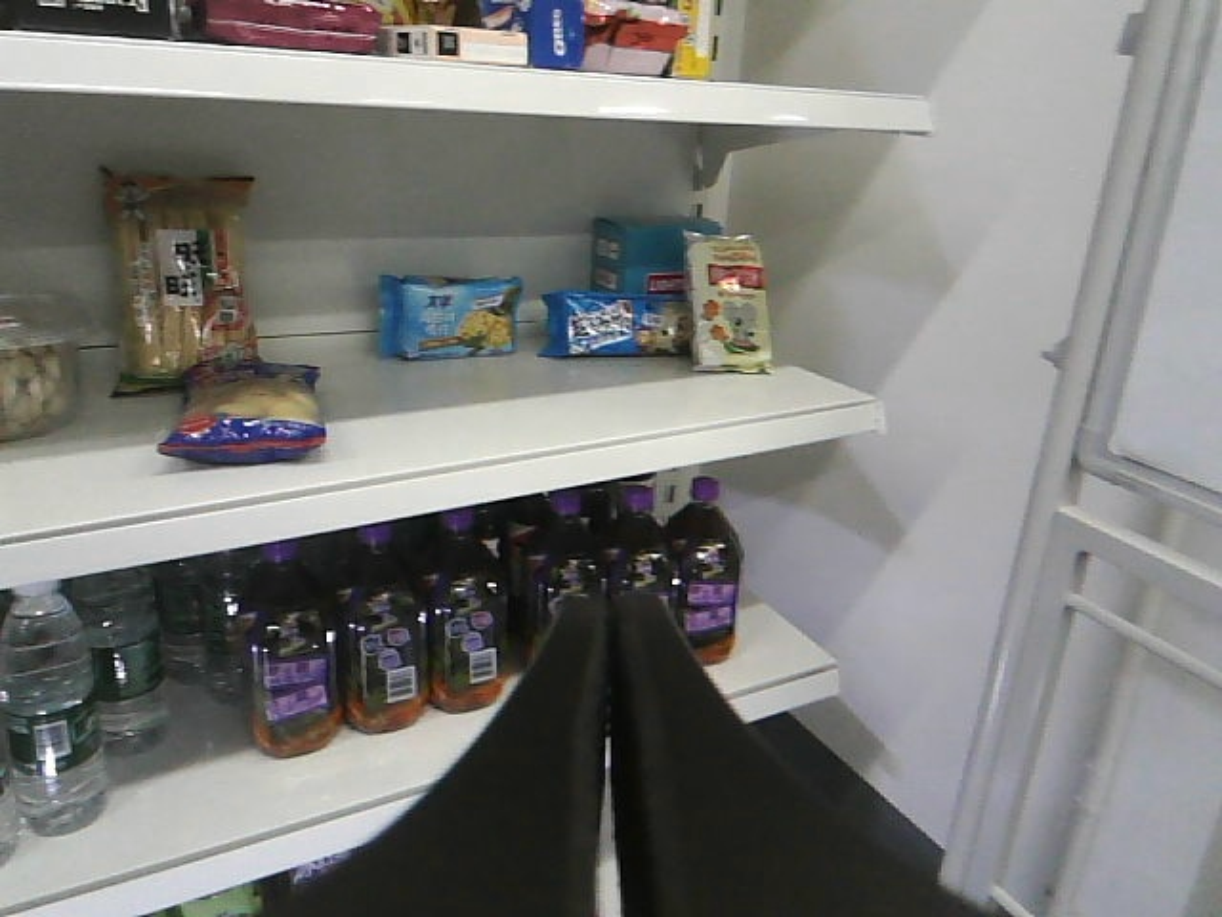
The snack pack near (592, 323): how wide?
The snack pack near (592, 323) measures 2.7 in across.
